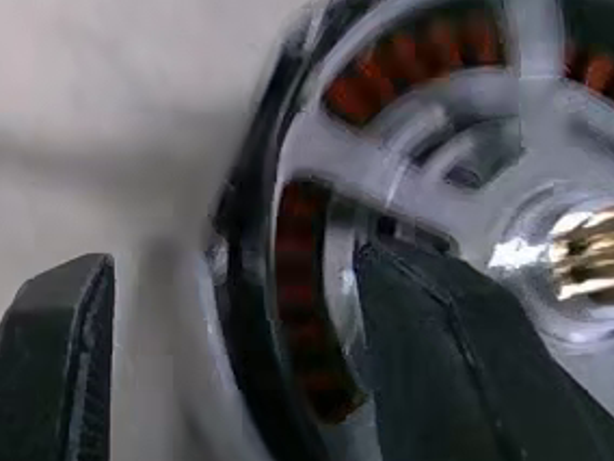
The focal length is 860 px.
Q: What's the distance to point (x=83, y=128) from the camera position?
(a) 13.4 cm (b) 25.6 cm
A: a
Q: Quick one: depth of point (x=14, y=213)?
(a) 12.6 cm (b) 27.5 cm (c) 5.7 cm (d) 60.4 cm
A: a
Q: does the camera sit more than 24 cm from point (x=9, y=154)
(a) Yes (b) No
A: b
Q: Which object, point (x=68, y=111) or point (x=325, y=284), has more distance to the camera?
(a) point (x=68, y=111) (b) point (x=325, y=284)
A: a
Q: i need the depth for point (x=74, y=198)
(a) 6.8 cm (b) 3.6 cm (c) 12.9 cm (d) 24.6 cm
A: c
